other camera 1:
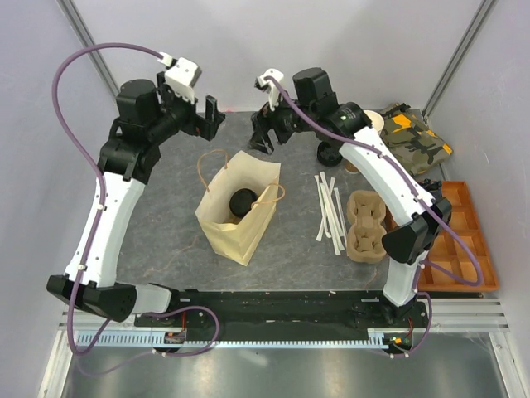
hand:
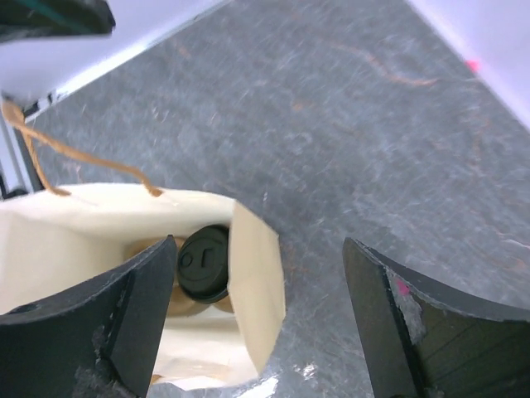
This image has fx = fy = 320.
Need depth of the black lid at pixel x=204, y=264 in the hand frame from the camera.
35.3 cm

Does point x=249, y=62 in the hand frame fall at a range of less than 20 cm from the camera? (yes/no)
no

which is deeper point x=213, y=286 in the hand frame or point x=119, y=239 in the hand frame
point x=119, y=239 in the hand frame

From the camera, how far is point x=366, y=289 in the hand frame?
11.7 cm

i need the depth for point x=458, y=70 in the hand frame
50.9 cm

